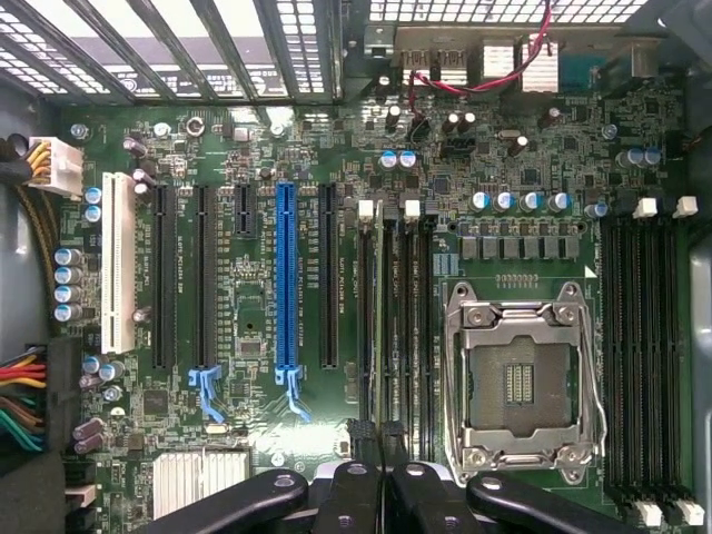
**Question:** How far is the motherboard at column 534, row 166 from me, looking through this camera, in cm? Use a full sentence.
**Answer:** The motherboard at column 534, row 166 appears at a camera distance of 22.6 centimetres.

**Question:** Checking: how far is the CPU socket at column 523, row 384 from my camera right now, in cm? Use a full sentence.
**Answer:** Measured from the camera, the CPU socket at column 523, row 384 is 22.0 centimetres away.

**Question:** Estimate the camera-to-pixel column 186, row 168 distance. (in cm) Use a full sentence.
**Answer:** The range from the camera to pixel column 186, row 168 is 22.2 centimetres.

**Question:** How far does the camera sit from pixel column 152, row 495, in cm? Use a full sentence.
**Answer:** From the lens, pixel column 152, row 495 is about 21.8 centimetres away.

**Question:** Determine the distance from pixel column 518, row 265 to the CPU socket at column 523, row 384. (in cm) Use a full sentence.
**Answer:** The segment joining pixel column 518, row 265 and the CPU socket at column 523, row 384 has a length of 6.0 centimetres.

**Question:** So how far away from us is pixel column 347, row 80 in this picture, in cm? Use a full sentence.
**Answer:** In camera coordinates, pixel column 347, row 80 has a depth of 22.5 centimetres.

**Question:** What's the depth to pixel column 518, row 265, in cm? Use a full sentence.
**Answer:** Relative to the camera, pixel column 518, row 265 sits at a depth of 22.4 centimetres.

